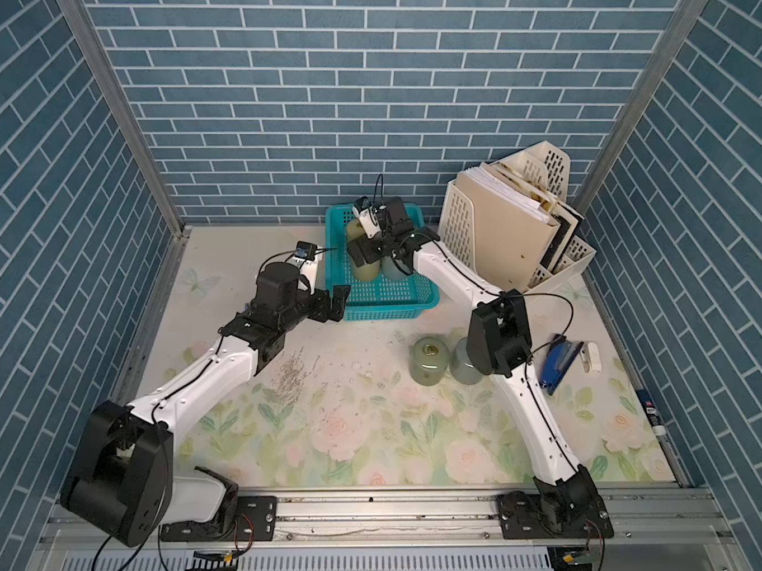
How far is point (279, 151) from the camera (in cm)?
107.9
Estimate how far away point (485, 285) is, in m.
0.694
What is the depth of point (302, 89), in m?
0.952
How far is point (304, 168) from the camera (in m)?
1.121
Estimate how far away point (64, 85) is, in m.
0.797
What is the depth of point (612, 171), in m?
1.087
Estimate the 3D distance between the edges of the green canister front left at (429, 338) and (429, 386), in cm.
11.3
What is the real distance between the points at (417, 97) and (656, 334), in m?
0.763
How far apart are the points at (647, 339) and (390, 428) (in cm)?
63.1
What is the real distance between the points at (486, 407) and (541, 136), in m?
0.682
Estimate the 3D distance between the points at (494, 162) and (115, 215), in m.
0.911
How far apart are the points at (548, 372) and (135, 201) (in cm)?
109.1
